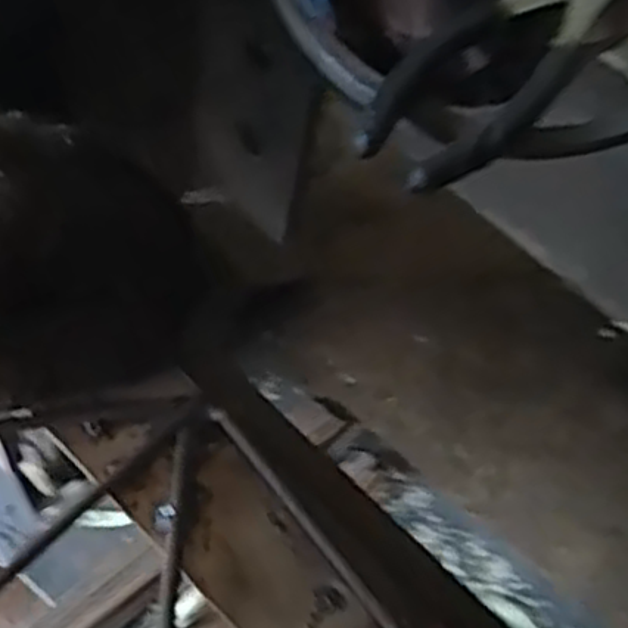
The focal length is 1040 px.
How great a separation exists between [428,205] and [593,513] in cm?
48.1

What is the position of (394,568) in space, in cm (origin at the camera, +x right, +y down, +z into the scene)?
(2.7, 8.6, 34.6)

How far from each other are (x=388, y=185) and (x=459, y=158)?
3.533ft

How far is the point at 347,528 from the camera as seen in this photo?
0.35 metres

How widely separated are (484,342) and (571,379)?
13.4cm

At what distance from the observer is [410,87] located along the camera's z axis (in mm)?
415

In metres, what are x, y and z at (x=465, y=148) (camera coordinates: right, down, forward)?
(0.057, -0.062, 0.404)

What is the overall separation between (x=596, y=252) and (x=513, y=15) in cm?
18.7

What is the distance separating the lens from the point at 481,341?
59.94 inches

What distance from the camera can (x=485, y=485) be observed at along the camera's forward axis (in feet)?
4.55

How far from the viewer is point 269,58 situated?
736mm

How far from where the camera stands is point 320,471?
1.195 feet

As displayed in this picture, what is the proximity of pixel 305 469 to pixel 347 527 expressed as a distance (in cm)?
2.5

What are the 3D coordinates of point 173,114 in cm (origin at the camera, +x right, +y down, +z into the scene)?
(-10.7, -15.0, 79.1)

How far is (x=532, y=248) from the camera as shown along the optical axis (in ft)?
1.98

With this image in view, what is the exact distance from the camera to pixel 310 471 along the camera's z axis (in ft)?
1.19

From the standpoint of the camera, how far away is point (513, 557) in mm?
944
